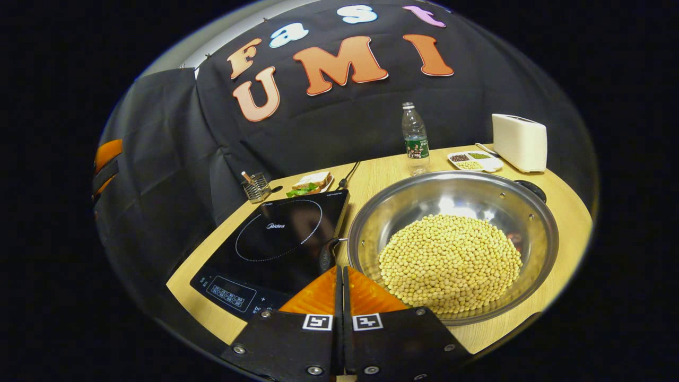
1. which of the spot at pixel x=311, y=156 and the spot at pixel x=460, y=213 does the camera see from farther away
The spot at pixel x=311, y=156 lies farther out.
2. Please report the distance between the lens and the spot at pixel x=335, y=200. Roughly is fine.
Around 315 mm.
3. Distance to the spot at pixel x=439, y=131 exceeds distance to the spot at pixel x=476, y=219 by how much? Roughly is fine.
Roughly 361 mm.
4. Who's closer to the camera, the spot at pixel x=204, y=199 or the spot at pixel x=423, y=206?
The spot at pixel x=423, y=206.
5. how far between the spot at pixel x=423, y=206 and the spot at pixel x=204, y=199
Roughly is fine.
I get 1047 mm.
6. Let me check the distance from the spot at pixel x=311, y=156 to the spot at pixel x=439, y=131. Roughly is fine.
Somewhere around 575 mm.
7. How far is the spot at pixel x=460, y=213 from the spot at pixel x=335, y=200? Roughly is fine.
Looks like 225 mm.
